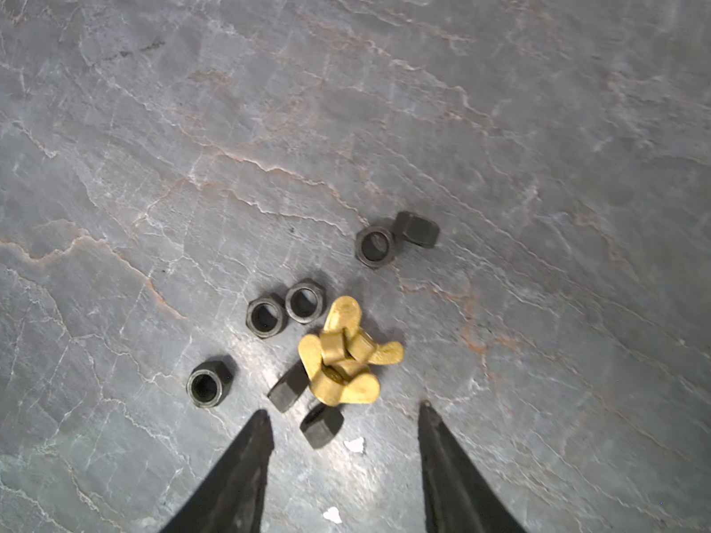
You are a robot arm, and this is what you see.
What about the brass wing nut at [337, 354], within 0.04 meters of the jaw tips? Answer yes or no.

no

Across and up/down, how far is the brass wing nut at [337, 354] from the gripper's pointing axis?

0.004 meters left, 0.021 meters down

